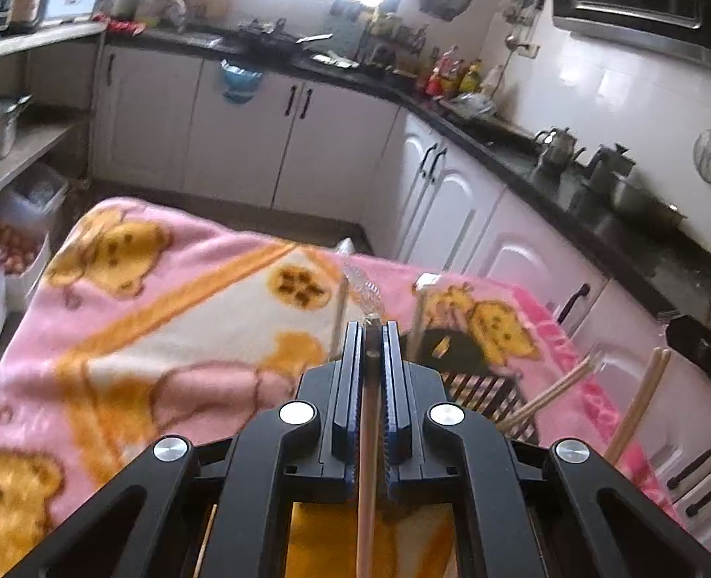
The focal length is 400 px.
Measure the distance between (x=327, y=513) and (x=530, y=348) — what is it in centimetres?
43.5

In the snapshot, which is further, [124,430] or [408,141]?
[408,141]

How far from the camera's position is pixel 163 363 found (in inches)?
14.62

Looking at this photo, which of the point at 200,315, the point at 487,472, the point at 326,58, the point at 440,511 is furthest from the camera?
the point at 326,58

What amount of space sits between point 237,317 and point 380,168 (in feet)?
4.51

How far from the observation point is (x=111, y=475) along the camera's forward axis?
0.870 ft

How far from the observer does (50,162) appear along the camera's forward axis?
1.19 m

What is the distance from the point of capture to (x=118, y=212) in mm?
523

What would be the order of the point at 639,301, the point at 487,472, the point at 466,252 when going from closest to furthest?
the point at 487,472 < the point at 639,301 < the point at 466,252

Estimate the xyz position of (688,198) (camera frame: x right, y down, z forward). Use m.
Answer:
(0.983, -0.233, 0.870)

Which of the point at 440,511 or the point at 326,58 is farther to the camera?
the point at 326,58

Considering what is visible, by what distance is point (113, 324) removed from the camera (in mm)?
389

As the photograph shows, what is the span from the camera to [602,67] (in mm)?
1161

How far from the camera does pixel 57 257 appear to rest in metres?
0.42

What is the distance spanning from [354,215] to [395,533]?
5.337ft

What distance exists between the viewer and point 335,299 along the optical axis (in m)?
0.56

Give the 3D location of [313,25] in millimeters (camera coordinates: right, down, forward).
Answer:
(-225, -1317, 1722)

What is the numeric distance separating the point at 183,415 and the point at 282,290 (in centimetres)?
23.8

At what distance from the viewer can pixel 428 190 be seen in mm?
1301

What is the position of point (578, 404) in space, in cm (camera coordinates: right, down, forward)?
(32.6, 18.0, 51.7)

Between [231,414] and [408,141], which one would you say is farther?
[408,141]

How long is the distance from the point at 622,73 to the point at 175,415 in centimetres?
161.3

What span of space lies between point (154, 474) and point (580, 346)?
0.77 m
